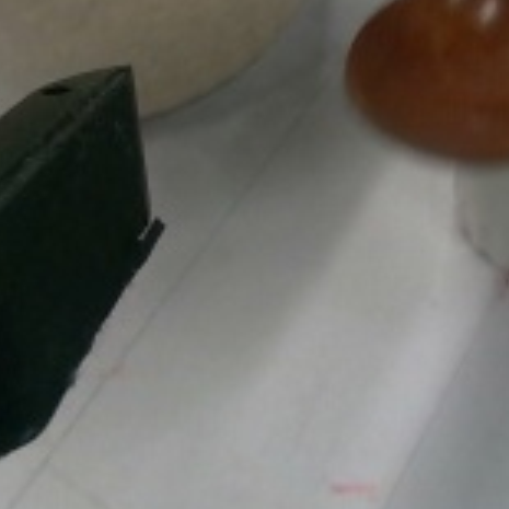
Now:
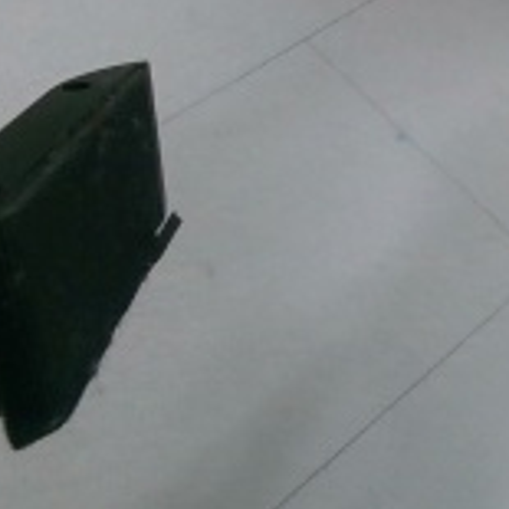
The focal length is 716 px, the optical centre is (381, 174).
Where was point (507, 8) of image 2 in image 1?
[229, 349]
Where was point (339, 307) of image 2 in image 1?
out of view
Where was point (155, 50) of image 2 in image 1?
out of view
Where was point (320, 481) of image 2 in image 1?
out of view
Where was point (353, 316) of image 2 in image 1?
out of view
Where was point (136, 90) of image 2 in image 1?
on the gripper
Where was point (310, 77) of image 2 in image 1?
out of view
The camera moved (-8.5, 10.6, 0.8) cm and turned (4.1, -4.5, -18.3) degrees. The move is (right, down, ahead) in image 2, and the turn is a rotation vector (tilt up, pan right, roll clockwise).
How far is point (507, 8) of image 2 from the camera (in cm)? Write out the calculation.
Same point in image 1: (229, 349)
Lens distortion: small
Without the rotation = (229, 349) rotated by (-4.1, 4.5, 18.3) degrees = (229, 352)
Parallax in y = 352 - 8 = 344 px
Pixels from centre = 352 - 174 = 178 px
Depth = (focal length * move down - pixels from centre * move ahead) / parallax = (716 * 10.6 - 178 * 0.8) / 344 = (7589.6 - 142.4) / 344 = 7447.2 / 344 = 21.6 cm
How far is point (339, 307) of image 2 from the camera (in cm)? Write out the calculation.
Same point in image 1: out of view, so can't triangulate
Depth ~ 16.2 cm
